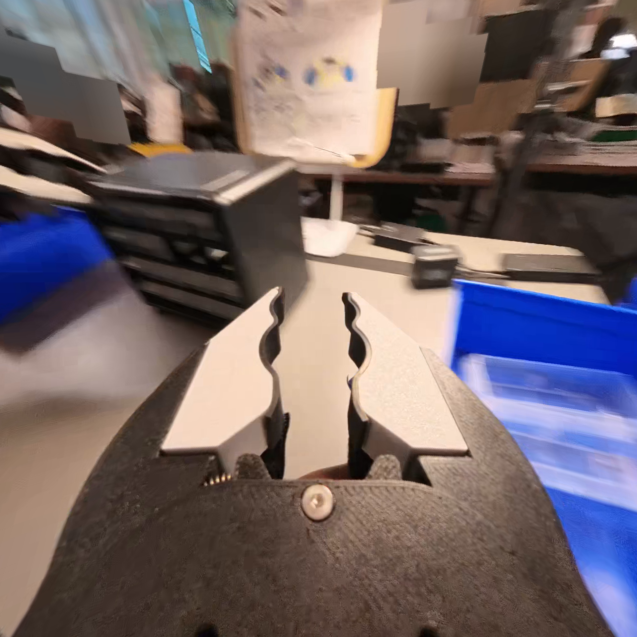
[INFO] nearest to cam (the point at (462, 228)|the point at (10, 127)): The point at (10, 127).
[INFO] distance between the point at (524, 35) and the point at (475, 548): 179.9 cm.
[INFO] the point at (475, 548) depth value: 4.5 cm.
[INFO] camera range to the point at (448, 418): 7.2 cm.
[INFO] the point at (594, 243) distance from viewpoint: 209.2 cm.
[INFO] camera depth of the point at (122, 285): 55.2 cm.
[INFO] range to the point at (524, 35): 109.9 cm.
